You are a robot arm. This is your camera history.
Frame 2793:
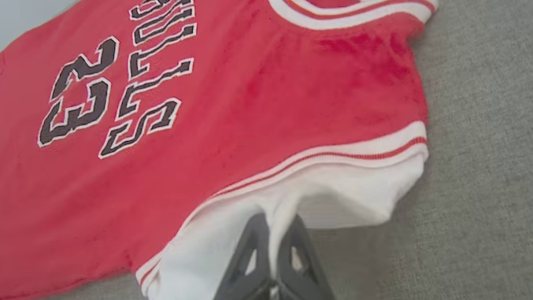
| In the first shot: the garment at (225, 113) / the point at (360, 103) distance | 76 millimetres |
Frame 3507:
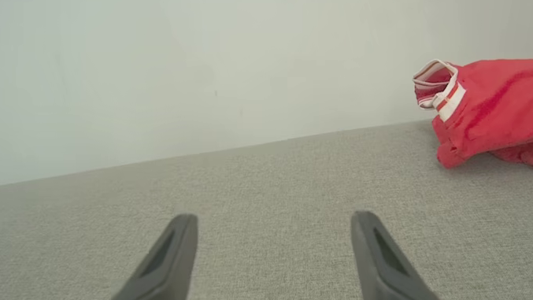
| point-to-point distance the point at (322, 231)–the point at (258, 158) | 172 millimetres |
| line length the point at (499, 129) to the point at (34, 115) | 712 millimetres |
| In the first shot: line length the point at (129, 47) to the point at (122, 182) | 120 millimetres |
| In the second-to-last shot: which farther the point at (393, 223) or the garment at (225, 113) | the garment at (225, 113) |
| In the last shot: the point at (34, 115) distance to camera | 706 millimetres |
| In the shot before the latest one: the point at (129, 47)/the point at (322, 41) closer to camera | the point at (322, 41) |
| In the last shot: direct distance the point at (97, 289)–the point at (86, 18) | 504 millimetres |
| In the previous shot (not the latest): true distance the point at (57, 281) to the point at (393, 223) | 196 millimetres |
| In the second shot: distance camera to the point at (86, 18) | 640 millimetres |
